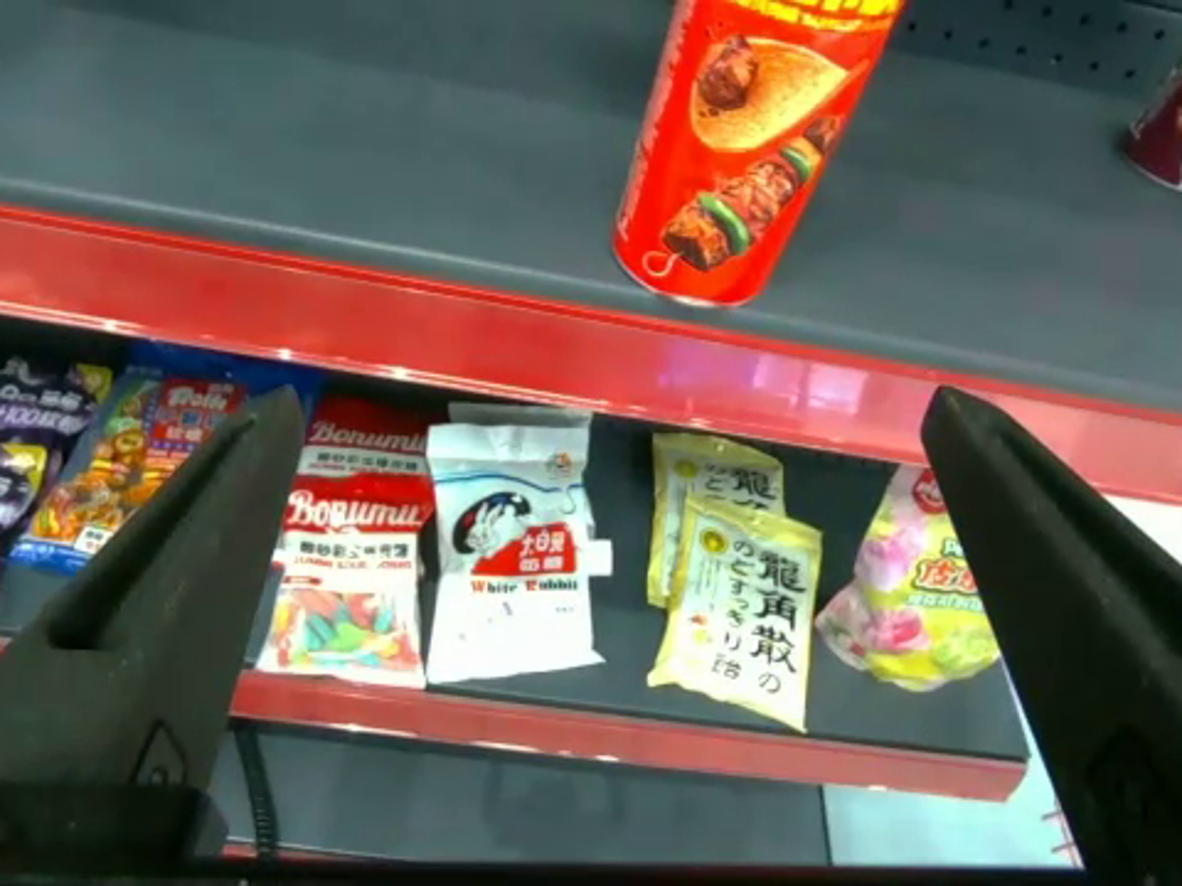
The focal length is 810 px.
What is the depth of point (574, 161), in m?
0.370
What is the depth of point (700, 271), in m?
0.302
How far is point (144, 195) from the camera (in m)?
0.303
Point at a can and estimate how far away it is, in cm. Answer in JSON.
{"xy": [764, 65], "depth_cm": 24.3}
